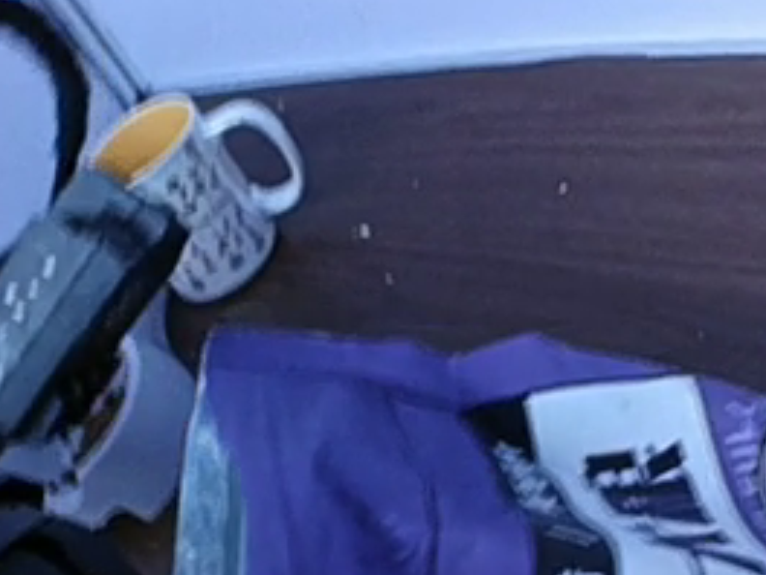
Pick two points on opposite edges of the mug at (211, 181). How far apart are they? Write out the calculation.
Actual size ≈ 13.7 cm
Opposite edges: (158, 97), (264, 263)
Size in pixels = √((264 − 158)² + (263 − 97)²) = 197 px
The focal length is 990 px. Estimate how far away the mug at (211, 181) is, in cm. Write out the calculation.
Depth = focal length × actual size / size in pixels = 990 × 13.7 / 197 = 68.8 cm
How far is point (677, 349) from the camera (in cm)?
50.1
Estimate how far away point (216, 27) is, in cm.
85.2
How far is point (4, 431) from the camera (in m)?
0.18
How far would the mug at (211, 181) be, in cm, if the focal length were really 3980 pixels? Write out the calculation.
Depth = focal length × actual size / size in pixels = 3980 × 13.7 / 197 = 276.8 cm
